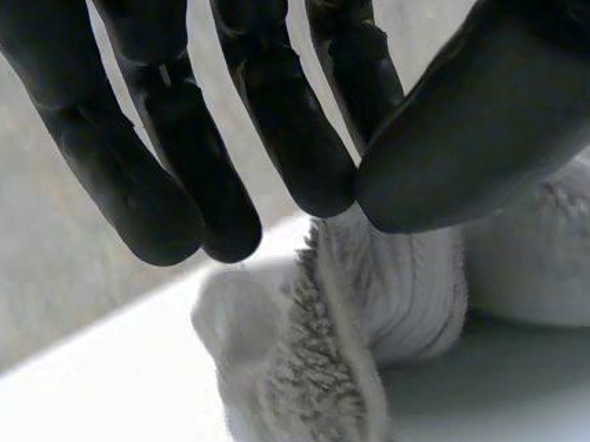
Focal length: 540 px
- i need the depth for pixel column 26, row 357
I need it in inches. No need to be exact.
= 23
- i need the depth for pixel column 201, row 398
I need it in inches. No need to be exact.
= 13
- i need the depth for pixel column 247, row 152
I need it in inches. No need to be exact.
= 25
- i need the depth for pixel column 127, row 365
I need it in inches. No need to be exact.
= 17
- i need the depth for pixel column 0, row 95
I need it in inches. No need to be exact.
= 21
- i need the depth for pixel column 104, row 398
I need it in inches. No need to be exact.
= 16
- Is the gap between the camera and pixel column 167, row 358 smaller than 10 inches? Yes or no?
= No.
